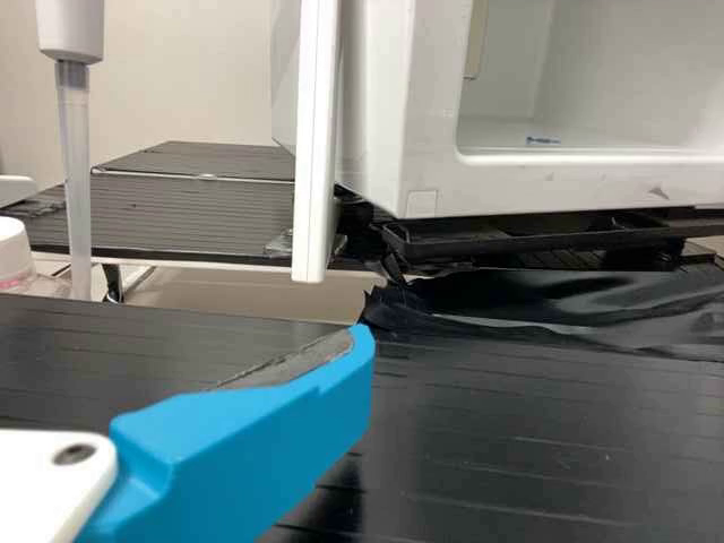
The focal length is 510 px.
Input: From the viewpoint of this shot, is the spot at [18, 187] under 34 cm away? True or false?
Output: false
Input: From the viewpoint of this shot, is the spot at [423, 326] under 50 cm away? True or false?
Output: true
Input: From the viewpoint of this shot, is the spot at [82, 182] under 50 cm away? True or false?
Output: true
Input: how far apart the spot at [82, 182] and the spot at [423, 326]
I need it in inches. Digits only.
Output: 8.9
